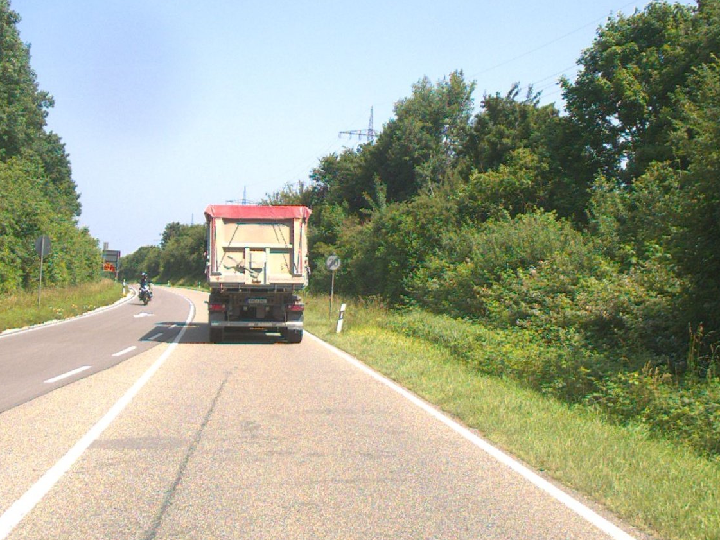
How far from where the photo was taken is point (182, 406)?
13013 millimetres

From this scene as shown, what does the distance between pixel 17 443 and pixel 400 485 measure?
3.98m

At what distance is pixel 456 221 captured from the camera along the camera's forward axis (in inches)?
1857

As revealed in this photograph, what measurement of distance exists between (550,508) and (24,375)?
459 inches

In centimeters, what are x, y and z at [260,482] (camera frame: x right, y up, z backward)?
(-78, -160, -812)

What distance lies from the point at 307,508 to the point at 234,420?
4.62 m

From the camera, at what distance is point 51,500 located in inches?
286

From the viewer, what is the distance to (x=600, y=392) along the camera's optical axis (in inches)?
592

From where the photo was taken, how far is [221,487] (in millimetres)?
7896

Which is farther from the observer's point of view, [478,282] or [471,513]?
[478,282]

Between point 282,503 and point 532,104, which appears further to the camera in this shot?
point 532,104

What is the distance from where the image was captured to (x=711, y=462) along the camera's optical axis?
9.09 m

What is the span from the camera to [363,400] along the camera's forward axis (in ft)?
46.6

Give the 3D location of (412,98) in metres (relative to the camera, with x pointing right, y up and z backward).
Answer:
(3.91, 12.21, -78.07)

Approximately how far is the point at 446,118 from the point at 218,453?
69.4 meters

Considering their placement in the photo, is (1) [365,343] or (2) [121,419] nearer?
(2) [121,419]

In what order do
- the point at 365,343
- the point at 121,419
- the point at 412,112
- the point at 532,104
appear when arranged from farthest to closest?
1. the point at 412,112
2. the point at 532,104
3. the point at 365,343
4. the point at 121,419

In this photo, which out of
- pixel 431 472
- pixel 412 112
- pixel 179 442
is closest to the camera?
pixel 431 472

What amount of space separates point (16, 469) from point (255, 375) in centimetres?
932

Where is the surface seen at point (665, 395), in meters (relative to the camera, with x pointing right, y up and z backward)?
(3.67, -1.44, -12.70)

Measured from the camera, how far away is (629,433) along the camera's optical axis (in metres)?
10.9

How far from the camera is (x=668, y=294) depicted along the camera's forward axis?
2086 cm

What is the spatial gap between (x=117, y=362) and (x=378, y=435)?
408 inches
